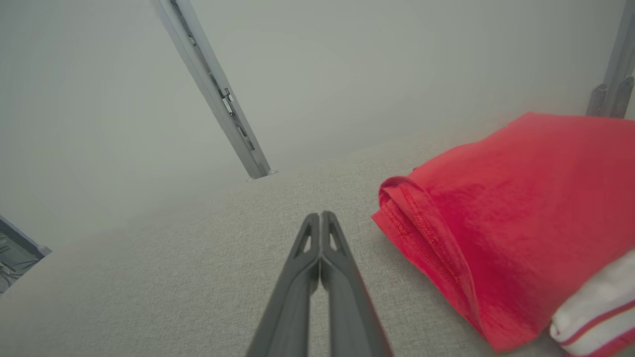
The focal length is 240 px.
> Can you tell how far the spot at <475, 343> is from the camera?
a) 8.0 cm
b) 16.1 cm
b) 16.1 cm
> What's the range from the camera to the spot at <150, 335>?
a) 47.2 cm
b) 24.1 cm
b) 24.1 cm
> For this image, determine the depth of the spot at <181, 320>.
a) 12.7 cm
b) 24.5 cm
b) 24.5 cm
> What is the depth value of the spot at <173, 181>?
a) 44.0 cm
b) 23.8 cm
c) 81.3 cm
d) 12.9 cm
c) 81.3 cm
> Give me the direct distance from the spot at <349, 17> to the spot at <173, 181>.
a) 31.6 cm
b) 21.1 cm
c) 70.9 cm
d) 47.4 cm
c) 70.9 cm
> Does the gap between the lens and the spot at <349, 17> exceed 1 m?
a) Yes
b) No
b) No
